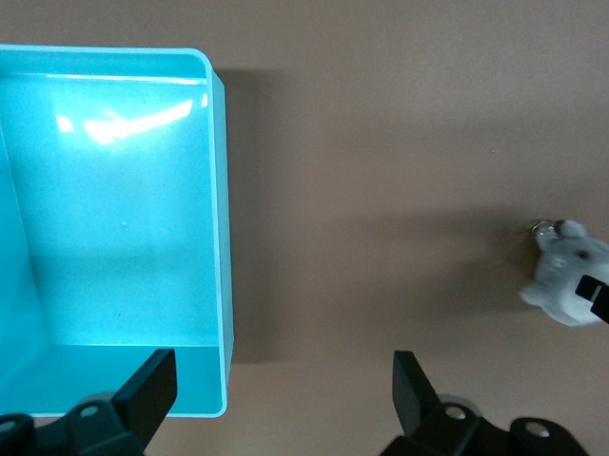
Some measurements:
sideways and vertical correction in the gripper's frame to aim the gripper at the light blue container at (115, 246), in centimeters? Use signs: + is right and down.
(-19.9, -2.6)

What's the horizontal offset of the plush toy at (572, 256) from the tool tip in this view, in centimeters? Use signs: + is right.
27.8

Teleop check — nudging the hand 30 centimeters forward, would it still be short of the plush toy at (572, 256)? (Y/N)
N

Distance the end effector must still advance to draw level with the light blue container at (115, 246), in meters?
0.238

